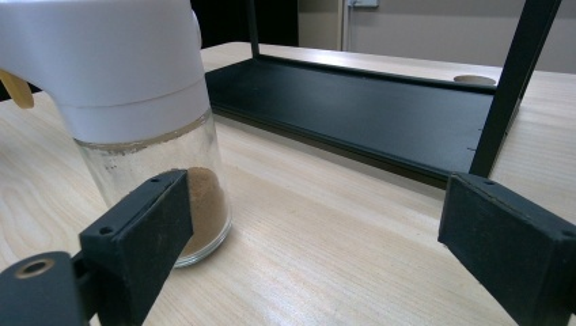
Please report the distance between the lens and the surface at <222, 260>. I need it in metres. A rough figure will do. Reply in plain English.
The depth of the surface at <222, 260> is 0.19m.
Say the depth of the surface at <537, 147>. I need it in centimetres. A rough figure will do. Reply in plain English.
The camera sees the surface at <537, 147> at a depth of 27cm.
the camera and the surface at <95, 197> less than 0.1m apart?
Nope
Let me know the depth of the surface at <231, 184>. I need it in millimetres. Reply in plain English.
In this image, the depth of the surface at <231, 184> is roughly 253mm.
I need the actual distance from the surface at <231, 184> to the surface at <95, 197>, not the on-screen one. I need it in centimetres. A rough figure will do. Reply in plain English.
A straight line from the surface at <231, 184> to the surface at <95, 197> would be 12cm long.
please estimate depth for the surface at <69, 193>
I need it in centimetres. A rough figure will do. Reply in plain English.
The range from the camera to the surface at <69, 193> is 26cm.
